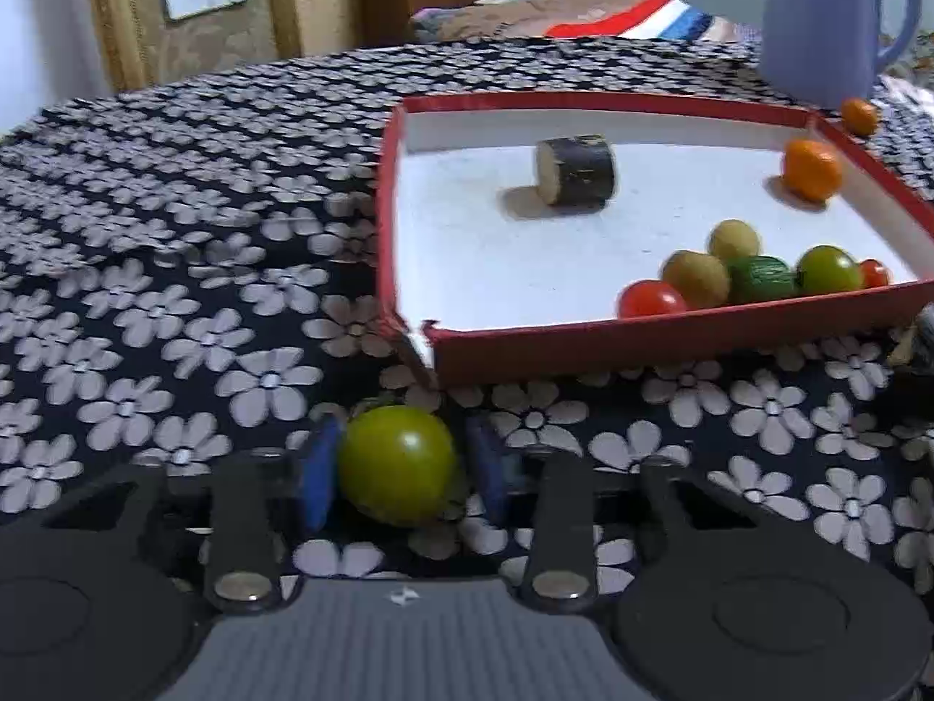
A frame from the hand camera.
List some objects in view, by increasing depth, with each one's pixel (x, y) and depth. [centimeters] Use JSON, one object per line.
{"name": "red cherry tomato", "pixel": [640, 298], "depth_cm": 18.1}
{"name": "brown round fruit", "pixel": [702, 279], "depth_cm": 18.6}
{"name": "black cylinder", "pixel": [579, 171], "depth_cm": 25.1}
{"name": "orange fruit", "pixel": [812, 170], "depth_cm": 25.3}

